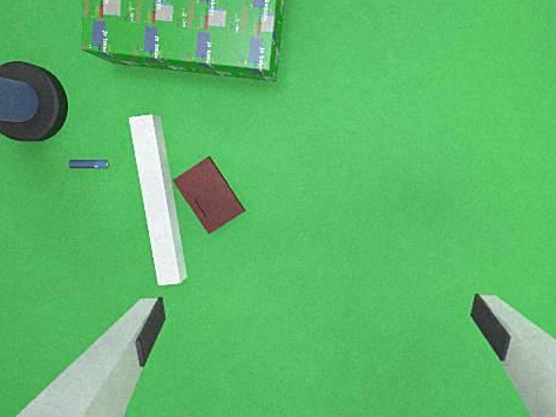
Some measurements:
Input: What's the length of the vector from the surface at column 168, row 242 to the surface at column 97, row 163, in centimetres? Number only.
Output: 12.6
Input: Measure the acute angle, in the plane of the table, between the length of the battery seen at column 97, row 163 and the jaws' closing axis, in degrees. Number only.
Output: 0
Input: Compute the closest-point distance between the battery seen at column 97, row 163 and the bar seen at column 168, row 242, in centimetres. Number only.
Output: 4.4
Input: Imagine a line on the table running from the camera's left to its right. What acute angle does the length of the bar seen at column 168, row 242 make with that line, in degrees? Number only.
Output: 82
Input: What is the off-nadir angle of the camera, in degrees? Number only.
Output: 10
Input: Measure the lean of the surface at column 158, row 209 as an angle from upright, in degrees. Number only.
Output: 90
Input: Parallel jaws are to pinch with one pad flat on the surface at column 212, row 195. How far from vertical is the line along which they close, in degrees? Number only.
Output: 0
